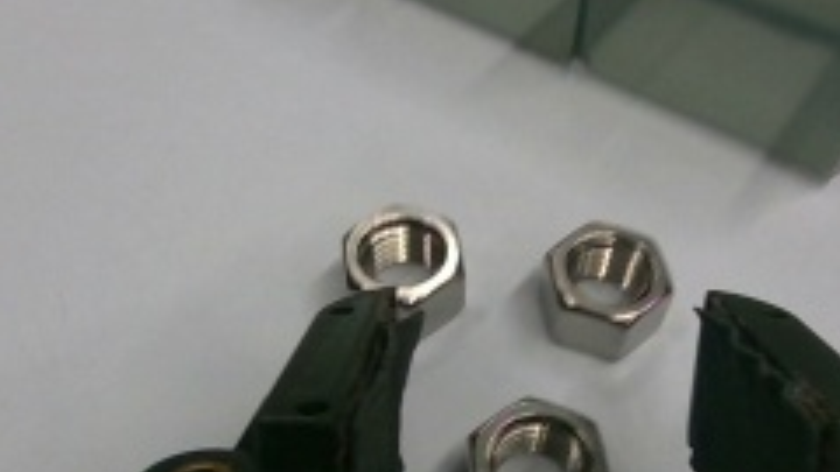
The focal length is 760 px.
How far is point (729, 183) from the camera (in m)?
0.161
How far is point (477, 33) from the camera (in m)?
0.184
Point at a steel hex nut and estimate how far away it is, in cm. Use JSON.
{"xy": [400, 246], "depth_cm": 14.1}
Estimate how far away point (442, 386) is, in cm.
13.3
